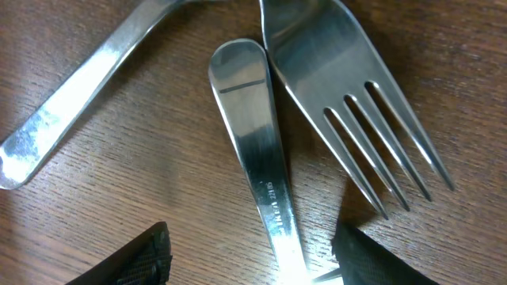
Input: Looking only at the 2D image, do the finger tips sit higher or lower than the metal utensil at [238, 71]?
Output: The finger tips are lower in the 2D image.
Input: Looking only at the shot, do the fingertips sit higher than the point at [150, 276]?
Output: Yes.
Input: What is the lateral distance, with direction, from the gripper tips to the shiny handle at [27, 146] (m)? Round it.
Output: That's 0.10 metres to the left.
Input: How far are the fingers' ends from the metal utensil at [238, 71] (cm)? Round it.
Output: Something like 6 centimetres.
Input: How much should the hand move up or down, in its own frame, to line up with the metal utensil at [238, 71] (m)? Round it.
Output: Go 0.06 metres up.
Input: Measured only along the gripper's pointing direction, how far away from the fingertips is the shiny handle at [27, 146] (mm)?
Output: The shiny handle at [27, 146] is 26 millimetres ahead.
